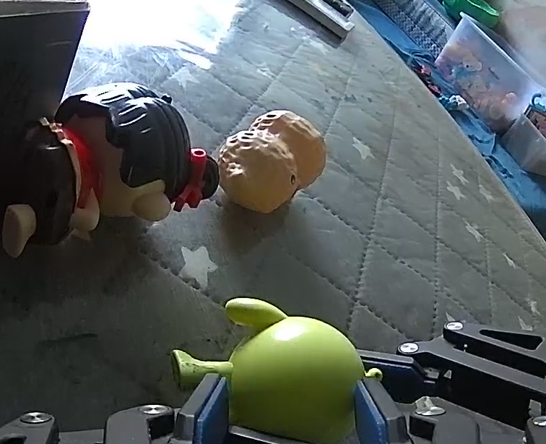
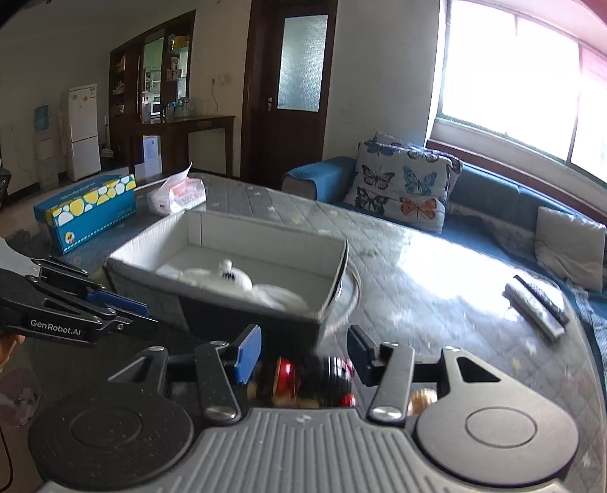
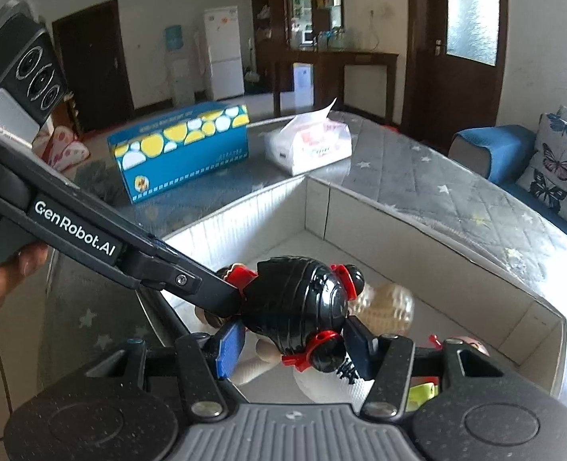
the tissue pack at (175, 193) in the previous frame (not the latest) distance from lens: 576 millimetres
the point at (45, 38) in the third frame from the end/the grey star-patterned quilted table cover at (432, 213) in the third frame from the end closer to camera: the point at (45, 38) in the third frame from the end
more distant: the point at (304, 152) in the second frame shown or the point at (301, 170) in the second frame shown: the point at (304, 152) in the second frame shown
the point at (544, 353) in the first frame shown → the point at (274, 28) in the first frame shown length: 395 millimetres
